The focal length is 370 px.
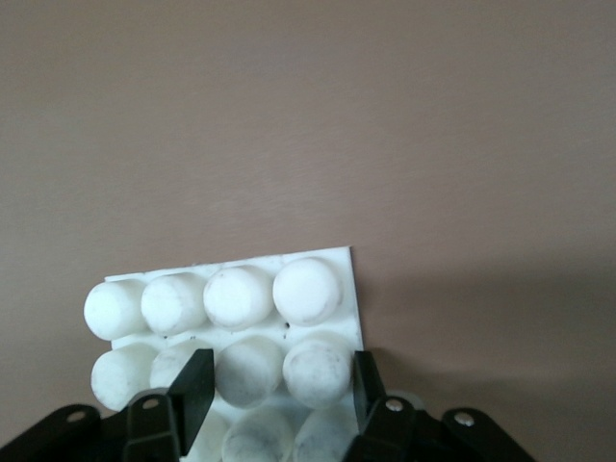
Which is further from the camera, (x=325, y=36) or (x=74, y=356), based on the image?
(x=74, y=356)

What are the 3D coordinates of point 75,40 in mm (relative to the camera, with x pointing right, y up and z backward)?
(-135, 110, -212)

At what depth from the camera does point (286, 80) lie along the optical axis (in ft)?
0.578

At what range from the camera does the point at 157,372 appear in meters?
0.160

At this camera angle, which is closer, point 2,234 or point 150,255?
point 150,255

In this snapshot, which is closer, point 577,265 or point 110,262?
point 577,265

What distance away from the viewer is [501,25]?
15.1 cm

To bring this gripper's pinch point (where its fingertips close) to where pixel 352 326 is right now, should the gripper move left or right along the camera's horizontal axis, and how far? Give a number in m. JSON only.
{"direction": "right", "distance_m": 0.029}

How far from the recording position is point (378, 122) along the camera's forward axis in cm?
16.4

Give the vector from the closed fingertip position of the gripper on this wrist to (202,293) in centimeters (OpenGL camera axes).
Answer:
(-3.7, 3.3, -0.2)

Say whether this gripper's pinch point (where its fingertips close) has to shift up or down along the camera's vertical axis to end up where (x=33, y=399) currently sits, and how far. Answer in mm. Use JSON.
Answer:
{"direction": "down", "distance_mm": 37}

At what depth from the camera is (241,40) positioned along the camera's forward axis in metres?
0.183

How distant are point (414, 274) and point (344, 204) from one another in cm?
4.3

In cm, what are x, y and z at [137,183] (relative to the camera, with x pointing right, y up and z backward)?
(-9.2, 2.6, -19.8)

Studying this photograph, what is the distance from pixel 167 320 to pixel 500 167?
6.01 inches

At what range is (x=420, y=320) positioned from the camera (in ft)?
0.517

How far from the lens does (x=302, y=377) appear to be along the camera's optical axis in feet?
0.467

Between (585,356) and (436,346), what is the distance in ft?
0.178

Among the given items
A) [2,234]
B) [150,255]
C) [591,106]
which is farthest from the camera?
[2,234]

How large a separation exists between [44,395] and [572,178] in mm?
287

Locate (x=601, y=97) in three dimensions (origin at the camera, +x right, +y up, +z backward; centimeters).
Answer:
(11.1, 5.2, -14.1)

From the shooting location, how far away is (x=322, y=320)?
0.147 metres

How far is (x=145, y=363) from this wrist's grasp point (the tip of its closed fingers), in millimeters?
65

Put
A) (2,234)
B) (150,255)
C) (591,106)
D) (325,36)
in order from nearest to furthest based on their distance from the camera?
(591,106), (325,36), (150,255), (2,234)

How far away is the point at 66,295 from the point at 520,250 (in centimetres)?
23.2

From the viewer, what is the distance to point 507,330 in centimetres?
14.8

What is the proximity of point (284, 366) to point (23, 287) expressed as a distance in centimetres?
17.5
